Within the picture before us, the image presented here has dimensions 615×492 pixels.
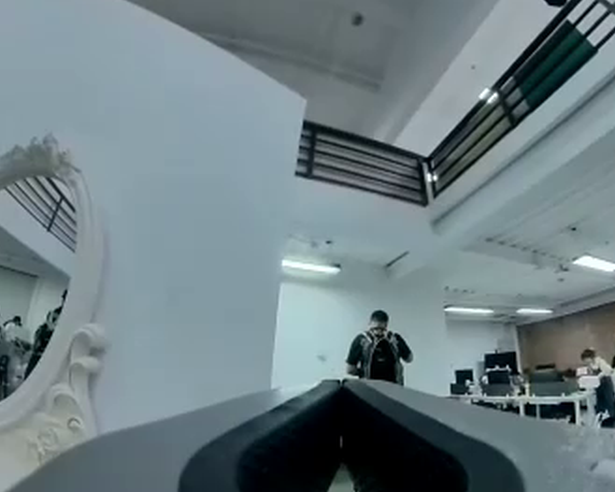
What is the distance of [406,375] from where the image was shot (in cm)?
354.3

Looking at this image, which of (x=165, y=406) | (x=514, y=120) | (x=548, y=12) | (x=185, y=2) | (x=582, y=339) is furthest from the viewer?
(x=582, y=339)

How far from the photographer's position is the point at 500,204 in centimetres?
202.3

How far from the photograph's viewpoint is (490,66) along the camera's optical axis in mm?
3551

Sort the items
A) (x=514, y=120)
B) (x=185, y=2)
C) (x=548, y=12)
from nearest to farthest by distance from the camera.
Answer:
1. (x=514, y=120)
2. (x=548, y=12)
3. (x=185, y=2)

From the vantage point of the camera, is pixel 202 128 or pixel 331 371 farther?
pixel 331 371

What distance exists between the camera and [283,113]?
0.979 meters

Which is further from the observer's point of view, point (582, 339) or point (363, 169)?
point (582, 339)

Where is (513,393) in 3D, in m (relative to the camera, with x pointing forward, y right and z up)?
(4.285, 3.890, -2.935)

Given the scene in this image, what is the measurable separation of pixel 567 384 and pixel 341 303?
14.119 feet

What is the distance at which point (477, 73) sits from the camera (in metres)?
3.717

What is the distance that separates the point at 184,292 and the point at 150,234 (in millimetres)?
171

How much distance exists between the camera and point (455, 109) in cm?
439.3

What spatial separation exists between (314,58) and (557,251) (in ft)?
17.133

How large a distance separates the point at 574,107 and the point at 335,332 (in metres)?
3.407

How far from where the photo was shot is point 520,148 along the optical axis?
5.847ft

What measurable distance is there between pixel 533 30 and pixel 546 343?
21.073ft

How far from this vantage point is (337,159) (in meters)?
3.097

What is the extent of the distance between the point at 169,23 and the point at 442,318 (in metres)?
4.624

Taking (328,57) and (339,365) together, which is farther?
(328,57)

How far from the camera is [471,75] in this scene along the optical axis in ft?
12.347

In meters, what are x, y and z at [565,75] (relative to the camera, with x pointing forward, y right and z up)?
(1.598, 2.167, 1.472)

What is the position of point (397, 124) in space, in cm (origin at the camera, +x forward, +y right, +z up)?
(473.8, 160.9, 223.9)
